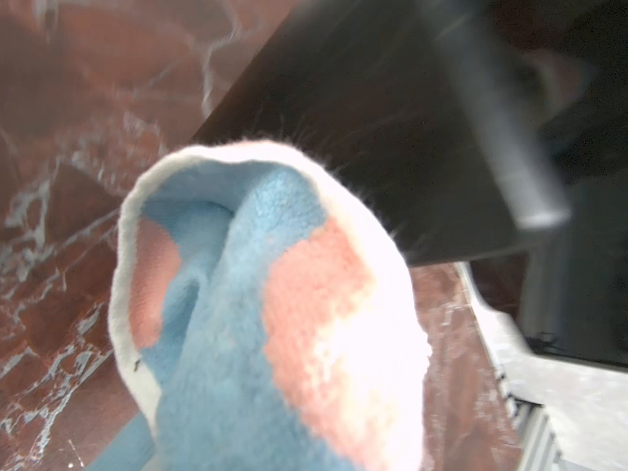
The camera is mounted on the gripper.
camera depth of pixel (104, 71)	0.19 m
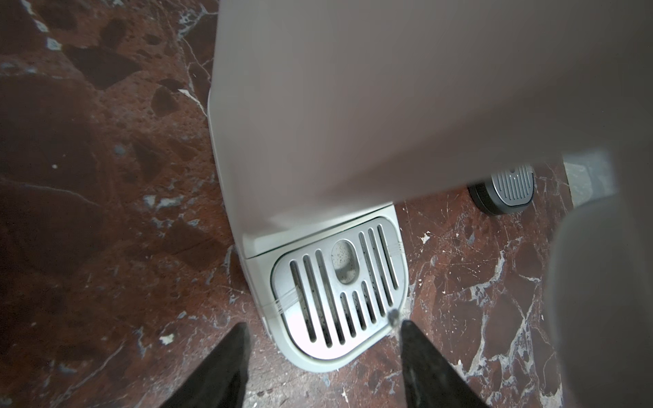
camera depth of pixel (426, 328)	0.22 m
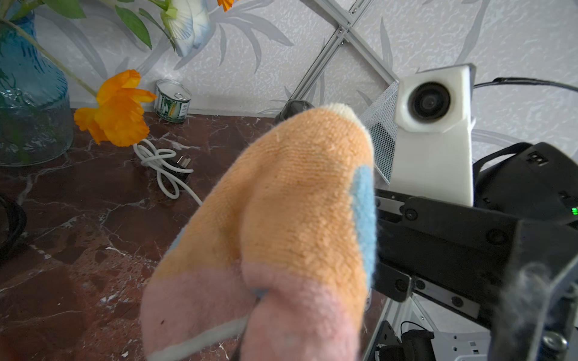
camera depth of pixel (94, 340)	0.25 m
